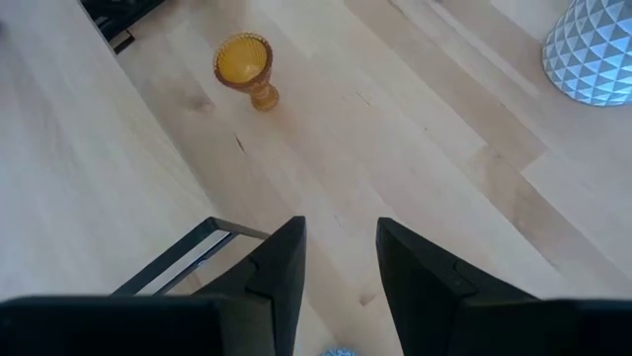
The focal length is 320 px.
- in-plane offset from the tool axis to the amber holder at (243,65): left 3.6 inches, up 1.8 inches
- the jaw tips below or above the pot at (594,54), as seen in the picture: below
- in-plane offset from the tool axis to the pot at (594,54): right 10.7 inches, up 2.3 inches
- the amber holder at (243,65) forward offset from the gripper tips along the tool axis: 11.5 inches
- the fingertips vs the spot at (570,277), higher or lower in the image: higher
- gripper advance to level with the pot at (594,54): 9.7 inches
